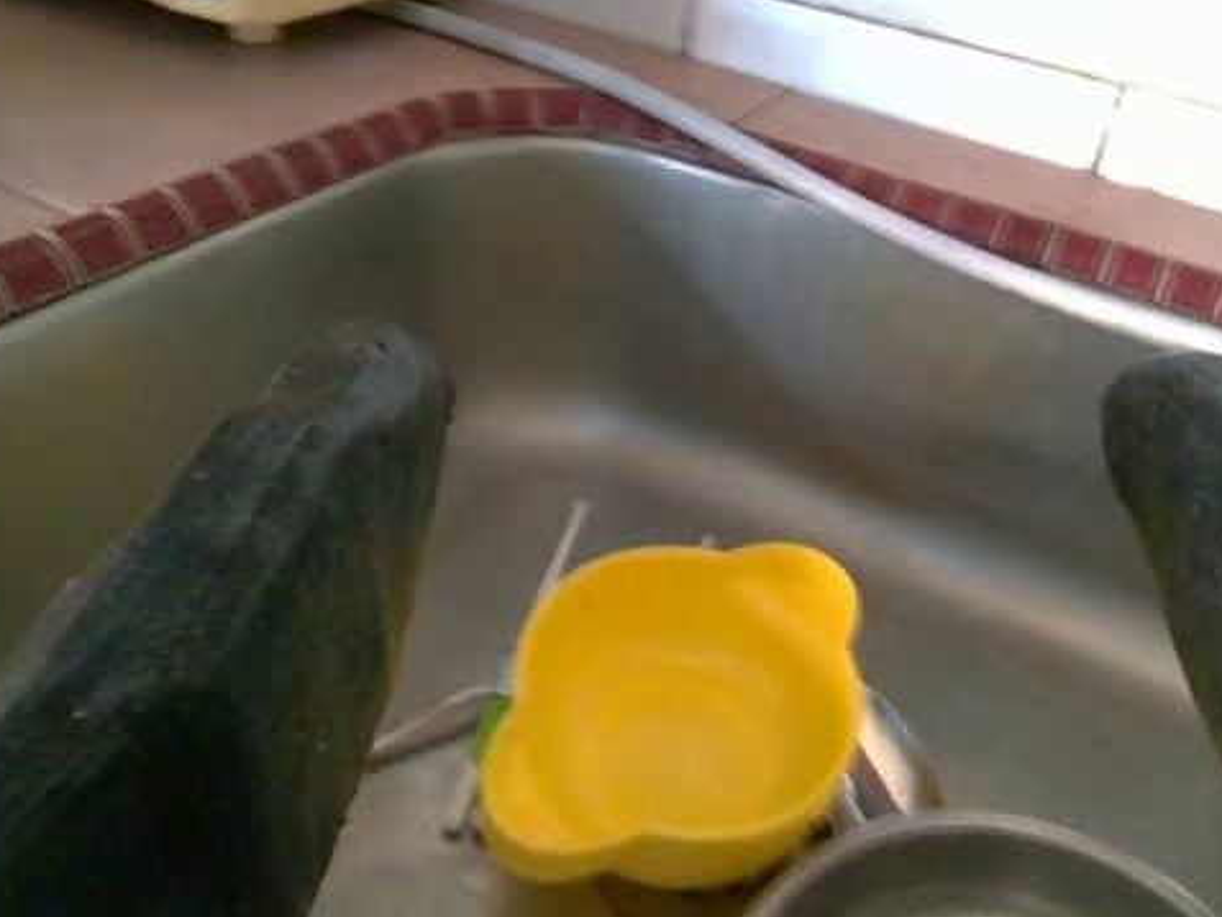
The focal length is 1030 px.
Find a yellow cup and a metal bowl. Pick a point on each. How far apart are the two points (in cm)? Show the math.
Yellow cup: at (669, 736), depth: about 30.7 cm
Metal bowl: at (985, 902), depth: about 29.3 cm
Offset in the image plane: about 10.1 cm
Depth offset = 30.7 - 29.3 = 1.4 cm
Total distance = sqrt(offset in the image plane^2 + depth offset^2) = sqrt(10.1^2 + 1.4^2) = 10.2 cm
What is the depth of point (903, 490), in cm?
40.4
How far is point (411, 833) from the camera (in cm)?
32.0
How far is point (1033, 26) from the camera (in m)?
0.40
